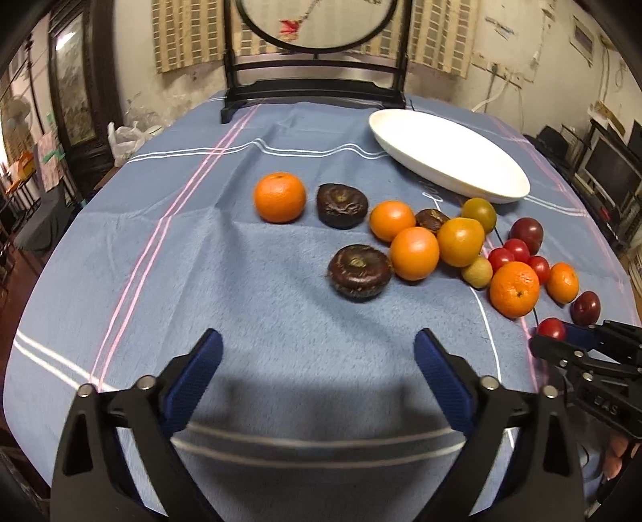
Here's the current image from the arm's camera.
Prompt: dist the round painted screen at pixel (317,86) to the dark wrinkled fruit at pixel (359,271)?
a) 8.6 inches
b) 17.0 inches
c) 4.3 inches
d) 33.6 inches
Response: b)

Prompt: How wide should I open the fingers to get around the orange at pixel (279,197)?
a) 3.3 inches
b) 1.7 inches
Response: b)

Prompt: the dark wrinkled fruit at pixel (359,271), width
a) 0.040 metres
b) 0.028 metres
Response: a)

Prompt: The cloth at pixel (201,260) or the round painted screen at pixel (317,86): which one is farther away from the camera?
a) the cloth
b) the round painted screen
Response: b)

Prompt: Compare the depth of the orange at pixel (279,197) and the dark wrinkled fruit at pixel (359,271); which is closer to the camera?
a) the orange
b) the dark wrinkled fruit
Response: b)

